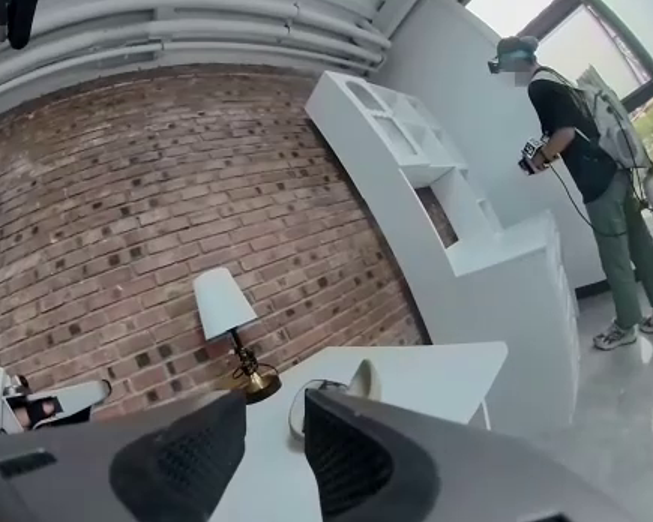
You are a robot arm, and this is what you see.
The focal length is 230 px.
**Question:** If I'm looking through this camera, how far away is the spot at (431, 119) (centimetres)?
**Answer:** Around 156 cm

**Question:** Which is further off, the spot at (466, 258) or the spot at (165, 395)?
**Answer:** The spot at (466, 258)

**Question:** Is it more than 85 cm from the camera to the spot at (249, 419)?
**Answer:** No

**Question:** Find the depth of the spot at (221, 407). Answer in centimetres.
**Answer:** Around 8 cm

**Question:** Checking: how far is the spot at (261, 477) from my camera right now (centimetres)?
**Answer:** Around 22 cm

